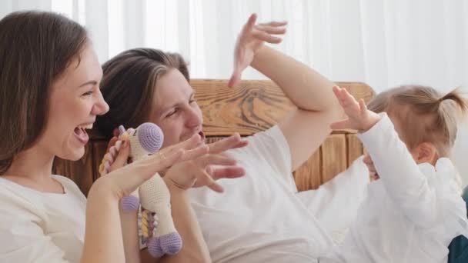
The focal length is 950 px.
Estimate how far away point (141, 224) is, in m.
1.565
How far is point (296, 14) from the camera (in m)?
2.545
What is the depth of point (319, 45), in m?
2.577
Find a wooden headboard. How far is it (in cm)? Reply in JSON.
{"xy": [242, 121], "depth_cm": 201.5}
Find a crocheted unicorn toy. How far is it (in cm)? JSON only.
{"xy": [148, 191], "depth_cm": 150.8}
